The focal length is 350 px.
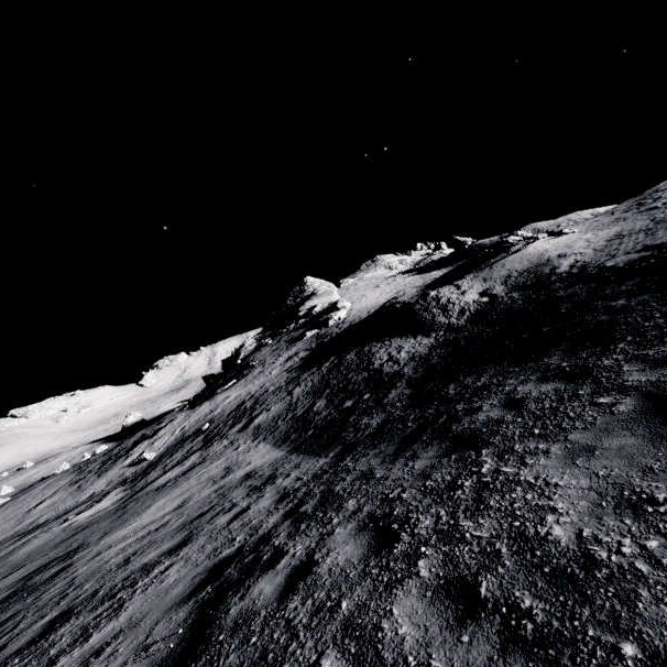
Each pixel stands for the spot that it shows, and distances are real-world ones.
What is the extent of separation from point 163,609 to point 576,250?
860 inches

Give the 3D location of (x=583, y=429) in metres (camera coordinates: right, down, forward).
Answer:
(2.76, 1.07, 3.83)

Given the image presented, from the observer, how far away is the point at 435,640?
7.09 feet

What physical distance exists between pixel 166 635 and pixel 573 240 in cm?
2456

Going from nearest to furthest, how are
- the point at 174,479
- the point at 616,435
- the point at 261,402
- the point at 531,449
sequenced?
1. the point at 616,435
2. the point at 531,449
3. the point at 174,479
4. the point at 261,402

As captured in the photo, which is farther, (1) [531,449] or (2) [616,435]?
(1) [531,449]

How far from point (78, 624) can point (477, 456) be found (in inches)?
249

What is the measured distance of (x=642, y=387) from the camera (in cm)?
408

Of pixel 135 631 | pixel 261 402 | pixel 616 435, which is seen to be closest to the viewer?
pixel 616 435

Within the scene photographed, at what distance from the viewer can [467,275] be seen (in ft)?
82.1

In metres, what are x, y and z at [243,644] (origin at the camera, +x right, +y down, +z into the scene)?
(-0.78, 2.72, 3.05)

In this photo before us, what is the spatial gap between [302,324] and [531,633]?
5495 cm

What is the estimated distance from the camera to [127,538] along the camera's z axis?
950 centimetres

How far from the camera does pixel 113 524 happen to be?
11970 millimetres

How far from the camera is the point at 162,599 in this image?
16.0 ft

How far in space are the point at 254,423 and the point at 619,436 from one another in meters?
18.2

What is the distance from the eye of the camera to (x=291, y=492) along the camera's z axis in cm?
741

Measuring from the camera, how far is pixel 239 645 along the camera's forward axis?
3.06m

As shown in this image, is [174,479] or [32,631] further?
[174,479]

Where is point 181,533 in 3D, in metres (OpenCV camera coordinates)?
(-3.40, 4.48, 7.85)

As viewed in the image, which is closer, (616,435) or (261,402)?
(616,435)

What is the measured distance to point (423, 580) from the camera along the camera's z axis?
2.73 m

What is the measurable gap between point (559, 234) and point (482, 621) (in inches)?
1179
